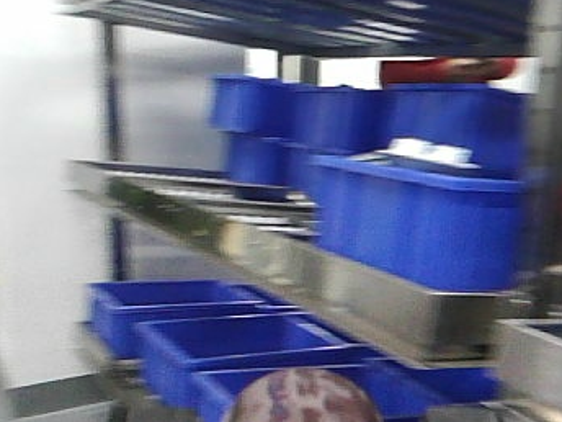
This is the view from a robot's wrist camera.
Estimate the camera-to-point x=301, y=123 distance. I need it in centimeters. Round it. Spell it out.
one hundred ninety-nine centimetres
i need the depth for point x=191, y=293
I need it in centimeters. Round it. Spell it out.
two hundred fifty-eight centimetres
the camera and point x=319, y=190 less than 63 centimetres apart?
no
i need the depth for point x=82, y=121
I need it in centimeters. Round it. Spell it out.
two hundred eighty-five centimetres
